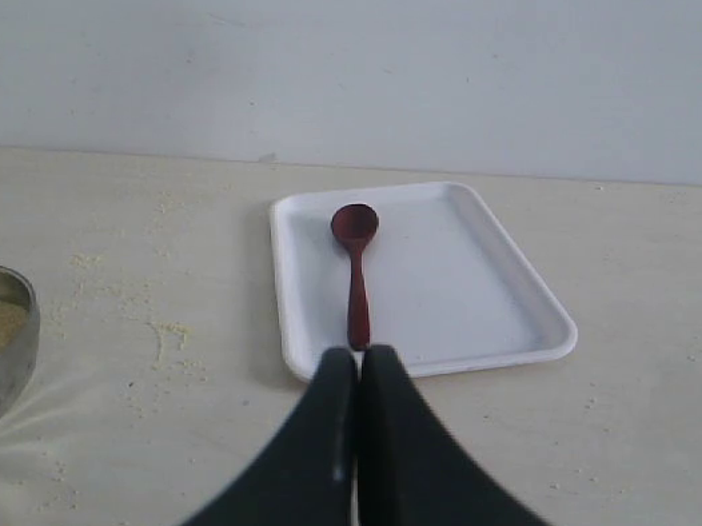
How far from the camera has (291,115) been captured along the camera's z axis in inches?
26.81

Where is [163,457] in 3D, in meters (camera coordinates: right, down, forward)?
(-0.104, 0.107, 0.378)

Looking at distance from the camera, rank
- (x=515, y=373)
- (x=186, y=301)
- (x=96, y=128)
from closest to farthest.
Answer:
1. (x=515, y=373)
2. (x=186, y=301)
3. (x=96, y=128)

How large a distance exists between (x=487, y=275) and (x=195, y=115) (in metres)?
0.368

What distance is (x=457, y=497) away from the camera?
7.3 cm

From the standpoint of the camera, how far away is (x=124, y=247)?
569 mm

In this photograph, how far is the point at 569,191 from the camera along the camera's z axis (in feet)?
2.124

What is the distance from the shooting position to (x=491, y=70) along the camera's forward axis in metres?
0.617

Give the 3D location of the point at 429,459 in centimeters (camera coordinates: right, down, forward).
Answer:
(0.9, 2.4, 8.1)

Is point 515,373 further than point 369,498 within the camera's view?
Yes

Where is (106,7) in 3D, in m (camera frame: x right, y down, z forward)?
(-0.242, -0.253, 0.644)

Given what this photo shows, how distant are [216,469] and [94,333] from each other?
160 millimetres

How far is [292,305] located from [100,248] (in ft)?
0.635

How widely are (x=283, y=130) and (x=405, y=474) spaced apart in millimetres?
641

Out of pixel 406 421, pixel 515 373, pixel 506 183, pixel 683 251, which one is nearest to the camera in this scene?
pixel 406 421

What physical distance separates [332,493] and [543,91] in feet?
1.996

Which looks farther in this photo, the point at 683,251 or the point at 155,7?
the point at 155,7

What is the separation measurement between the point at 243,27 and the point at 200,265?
24.9 centimetres

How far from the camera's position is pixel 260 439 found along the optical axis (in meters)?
0.386

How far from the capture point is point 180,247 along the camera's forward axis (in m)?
0.568

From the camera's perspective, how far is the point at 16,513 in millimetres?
349

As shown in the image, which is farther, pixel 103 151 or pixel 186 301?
pixel 103 151

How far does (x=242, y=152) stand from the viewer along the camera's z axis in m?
0.717
